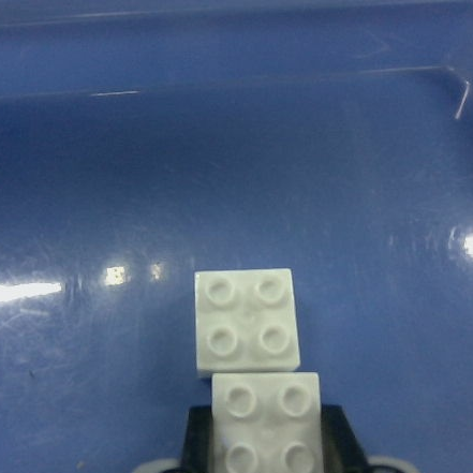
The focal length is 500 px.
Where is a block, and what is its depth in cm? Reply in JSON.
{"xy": [265, 413], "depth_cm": 14.6}
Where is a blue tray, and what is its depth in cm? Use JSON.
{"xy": [89, 152], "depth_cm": 19.9}
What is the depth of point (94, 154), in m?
0.20
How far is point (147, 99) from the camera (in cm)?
21.0
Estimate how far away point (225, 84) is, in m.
0.21
